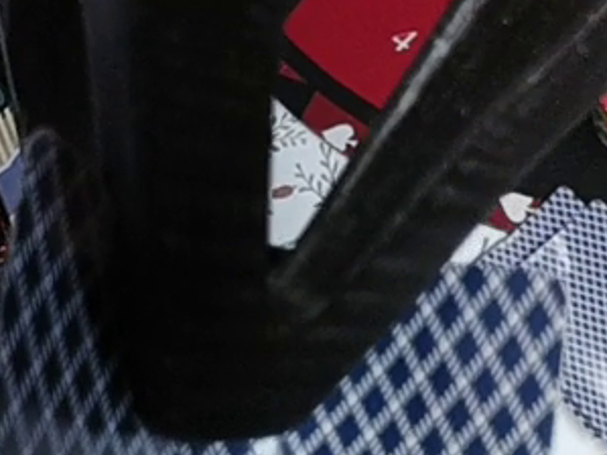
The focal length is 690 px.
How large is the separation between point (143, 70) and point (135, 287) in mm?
18

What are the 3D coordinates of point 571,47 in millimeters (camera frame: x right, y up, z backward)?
(22, 15, -52)

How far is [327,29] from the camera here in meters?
0.329

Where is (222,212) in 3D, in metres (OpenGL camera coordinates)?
(-0.006, 0.001, -0.048)

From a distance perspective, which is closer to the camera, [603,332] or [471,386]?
[471,386]

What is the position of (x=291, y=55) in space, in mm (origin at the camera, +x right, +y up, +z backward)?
(-6, 83, -328)

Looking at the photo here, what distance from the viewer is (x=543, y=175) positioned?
0.281 metres

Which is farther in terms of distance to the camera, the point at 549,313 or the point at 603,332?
the point at 603,332

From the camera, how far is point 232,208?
0.048m

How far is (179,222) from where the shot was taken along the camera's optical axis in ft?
0.156

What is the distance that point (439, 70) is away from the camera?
5.6cm

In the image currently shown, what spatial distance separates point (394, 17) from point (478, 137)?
0.287 metres

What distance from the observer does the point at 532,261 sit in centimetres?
26.7

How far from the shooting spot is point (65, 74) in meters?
0.083

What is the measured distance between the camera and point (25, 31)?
80mm

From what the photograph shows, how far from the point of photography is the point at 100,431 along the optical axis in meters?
0.056

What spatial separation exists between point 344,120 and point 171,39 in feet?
0.896
